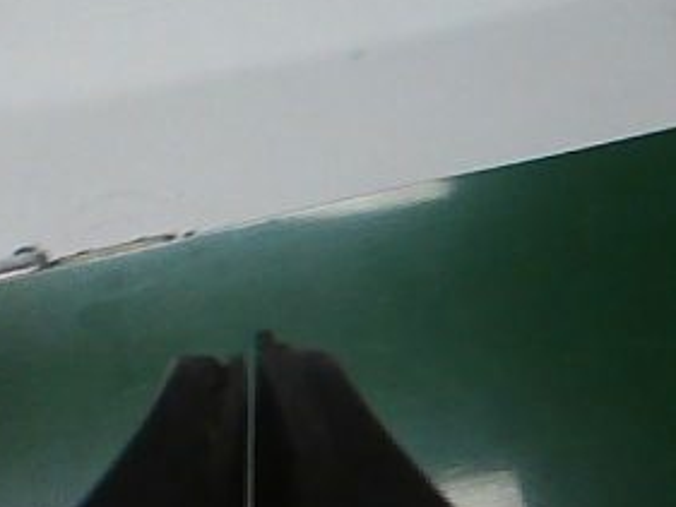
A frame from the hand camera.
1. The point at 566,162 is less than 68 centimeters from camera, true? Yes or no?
Yes
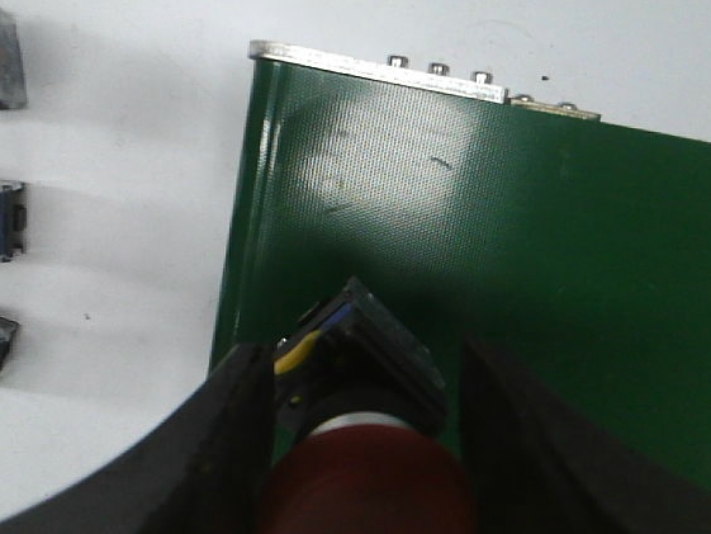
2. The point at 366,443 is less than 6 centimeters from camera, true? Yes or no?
No
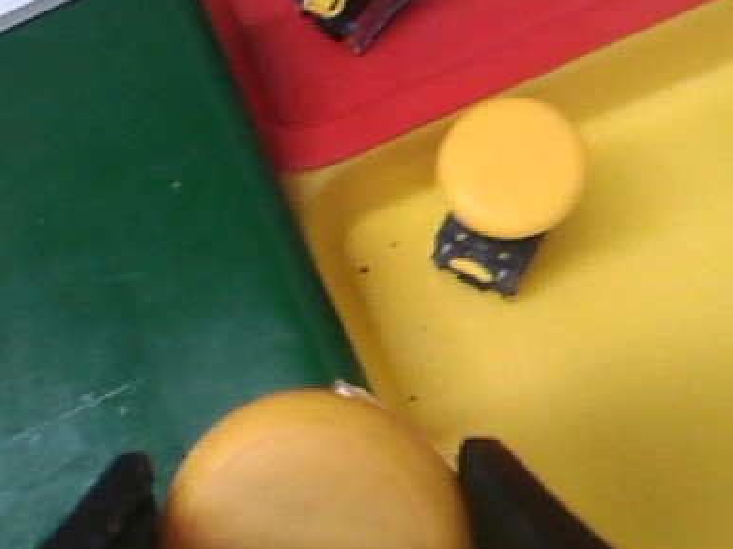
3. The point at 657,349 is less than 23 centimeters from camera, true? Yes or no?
No
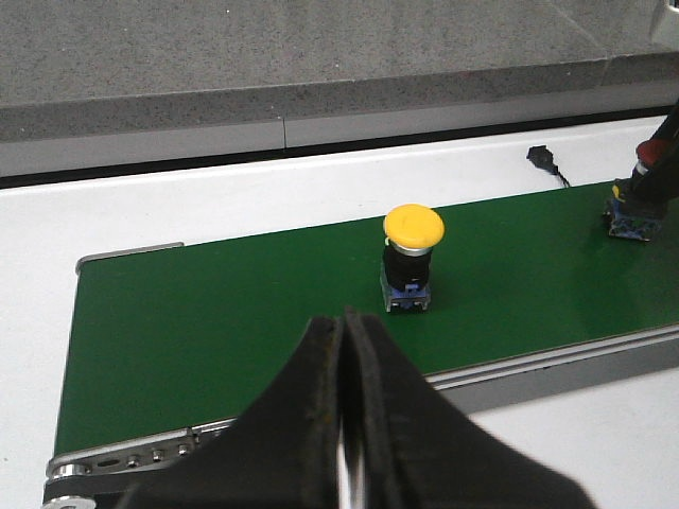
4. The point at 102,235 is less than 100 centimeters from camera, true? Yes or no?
Yes
